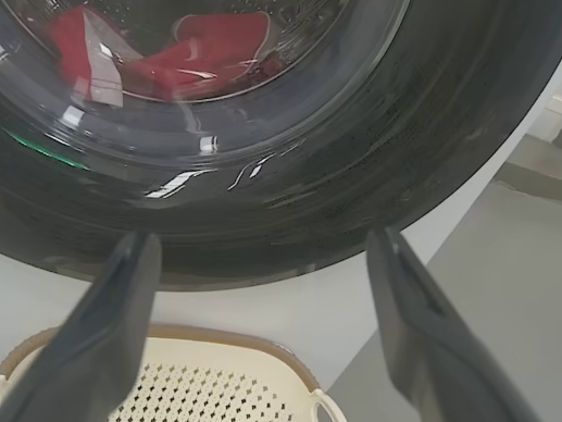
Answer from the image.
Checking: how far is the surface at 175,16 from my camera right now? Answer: 417mm.
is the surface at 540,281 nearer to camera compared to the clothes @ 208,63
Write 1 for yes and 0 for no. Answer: 0
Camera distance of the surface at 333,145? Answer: 367mm.
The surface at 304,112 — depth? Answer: 387mm.
